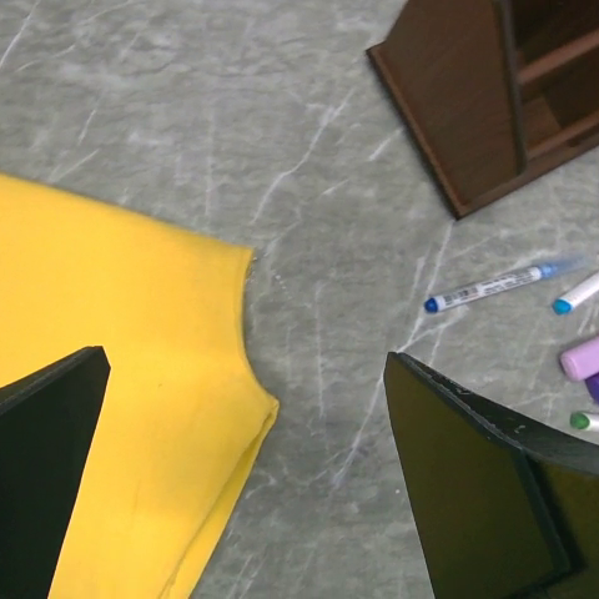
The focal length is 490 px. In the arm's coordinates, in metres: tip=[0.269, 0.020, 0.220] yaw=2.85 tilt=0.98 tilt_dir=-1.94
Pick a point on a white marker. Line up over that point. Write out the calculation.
White marker: at (583, 421)
Going straight down, the gripper lands at: (229, 355)
Error right in the image ≈ 0.269 m
Error up in the image ≈ -0.049 m
Image right, in the arm's axes = (cos(yaw), sin(yaw)) = (cos(2.85), sin(2.85)) = (-0.958, 0.287)
Image up, in the arm's axes = (-sin(yaw), cos(yaw)) = (-0.287, -0.958)
Move = error right × image right + error up × image up = 0.269 × (-0.958, 0.287) + (-0.049) × (-0.287, -0.958) = (-0.244, 0.124) m
Target = tip + move = (0.269, 0.020) + (-0.244, 0.124) = (0.025, 0.144) m
Length of the move = √((-0.244)² + 0.124²) = 0.274 m
Lined up to begin with (within 0.02 m)? 0.274 ≥ 0.02, so no
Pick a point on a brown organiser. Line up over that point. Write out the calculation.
Brown organiser: at (508, 87)
Going straight down, the gripper lands at: (229, 355)
Error right in the image ≈ 0.148 m
Error up in the image ≈ 0.147 m
Image right, in the arm's axes = (cos(yaw), sin(yaw)) = (cos(2.85), sin(2.85)) = (-0.958, 0.287)
Image up, in the arm's axes = (-sin(yaw), cos(yaw)) = (-0.287, -0.958)
Move = error right × image right + error up × image up = 0.148 × (-0.958, 0.287) + 0.147 × (-0.287, -0.958) = (-0.184, -0.098) m
Target = tip + move = (0.269, 0.020) + (-0.184, -0.098) = (0.085, -0.078) m
Length of the move = √((-0.184)² + (-0.098)²) = 0.208 m
Lined up to begin with (within 0.02 m)? 0.208 ≥ 0.02, so no
